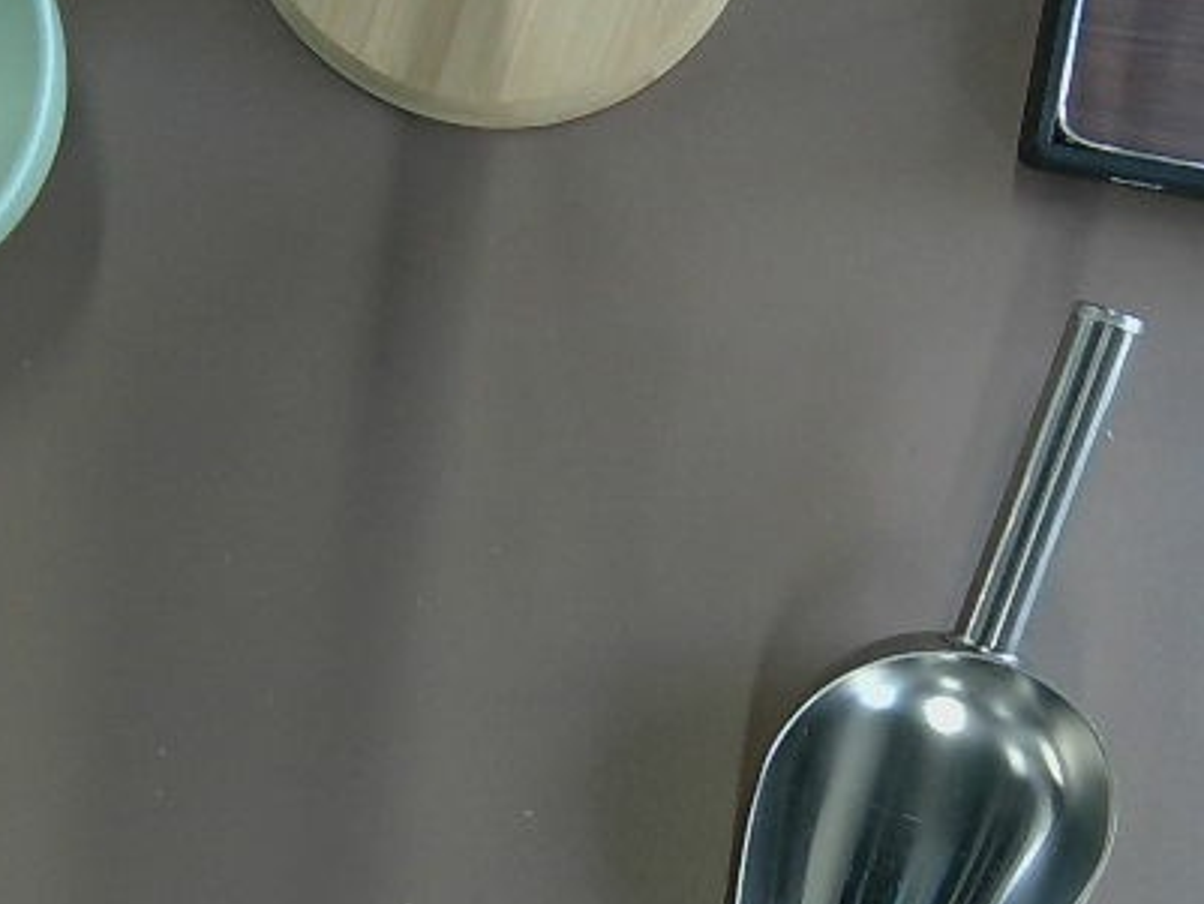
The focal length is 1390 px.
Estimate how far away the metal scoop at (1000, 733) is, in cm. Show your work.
Real size ≈ 7.8 cm
Opposite edges: (865, 652), (1112, 801)
Size in the image = √((1112 − 865)² + (801 − 652)²) = 288 px
Depth = focal length × real size / size in the image = 1390 × 7.8 / 288 = 37.6 cm
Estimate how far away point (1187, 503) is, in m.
0.41
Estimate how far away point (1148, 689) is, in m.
0.41
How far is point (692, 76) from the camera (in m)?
0.40
